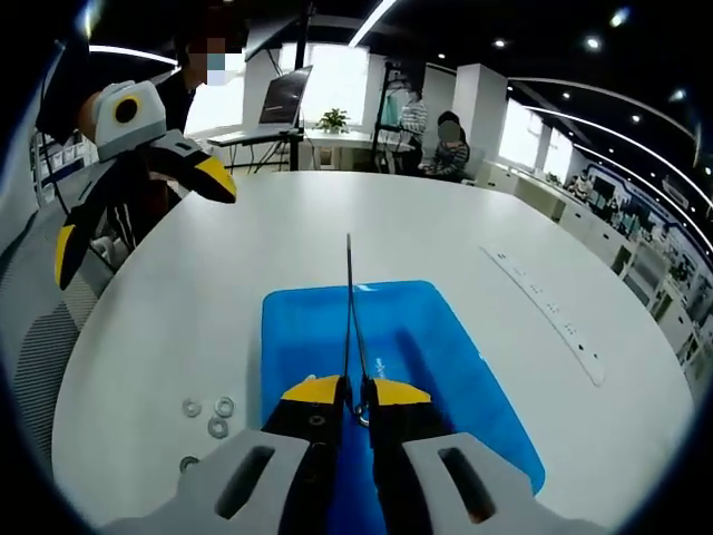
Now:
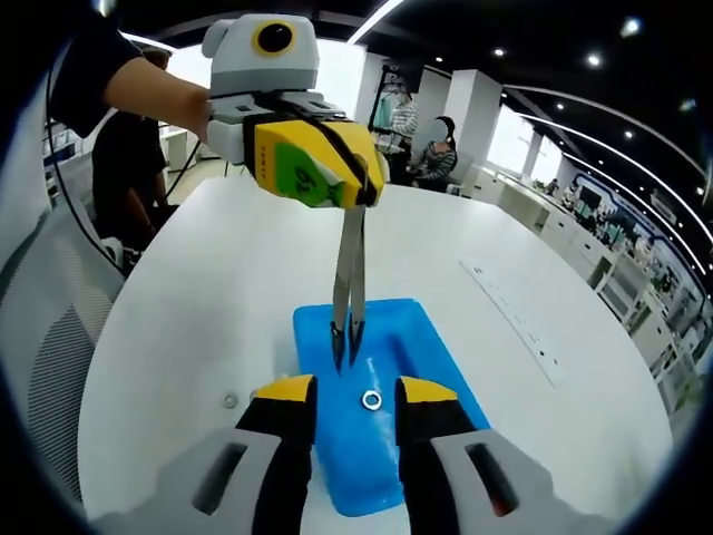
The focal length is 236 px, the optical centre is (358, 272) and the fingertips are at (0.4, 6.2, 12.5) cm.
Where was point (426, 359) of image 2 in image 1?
[446, 353]
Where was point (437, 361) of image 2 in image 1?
[460, 355]
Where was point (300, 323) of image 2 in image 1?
[275, 309]
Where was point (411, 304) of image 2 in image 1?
[425, 287]
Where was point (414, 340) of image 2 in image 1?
[432, 328]
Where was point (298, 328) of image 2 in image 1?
[268, 313]
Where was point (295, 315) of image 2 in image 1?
[270, 299]
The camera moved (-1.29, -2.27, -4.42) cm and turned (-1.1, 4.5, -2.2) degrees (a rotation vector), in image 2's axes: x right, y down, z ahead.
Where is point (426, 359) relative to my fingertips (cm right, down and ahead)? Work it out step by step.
Same point in image 1: (446, 353)
Lens distortion: small
With the camera's turn undone = (446, 353) rotated by (1.1, -4.5, 2.2) degrees = (422, 349)
Parallax in y = 349 - 359 = -10 px
Pixels from centre = 349 - 272 = 77 px
Depth = (focal length * move down - pixels from centre * move ahead) / parallax = (236 * (-2.27) - 77 * (-4.42)) / (-10) = (-535.72 - (-340.34)) / (-10) = -195.38 / (-10) = 19.5 cm
Right of the camera ~ 6.1 cm
Down from the camera ~ 7.9 cm
From the fingertips = (right, down, depth) - fingertips = (6.1, 7.9, 19.5) - (0.4, 6.2, 12.5) = (5.7, 1.7, 7.0) cm
If I closed now, would that point be between the fingertips? no
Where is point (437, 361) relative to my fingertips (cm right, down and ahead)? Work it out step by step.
Same point in image 1: (460, 355)
Lens distortion: large, but it mostly cancels out here
With the camera's turn undone = (460, 355) rotated by (1.1, -4.5, 2.2) degrees = (435, 351)
Parallax in y = 351 - 361 = -10 px
Pixels from centre = 351 - 272 = 79 px
Depth = (focal length * move down - pixels from centre * move ahead) / parallax = (236 * (-2.27) - 79 * (-4.42)) / (-10) = (-535.72 - (-349.18)) / (-10) = -186.54 / (-10) = 18.7 cm
Right of the camera ~ 6.9 cm
Down from the camera ~ 7.8 cm
From the fingertips = (right, down, depth) - fingertips = (6.9, 7.8, 18.7) - (0.4, 6.2, 12.5) = (6.5, 1.6, 6.2) cm
If I closed now, would that point be between the fingertips? no
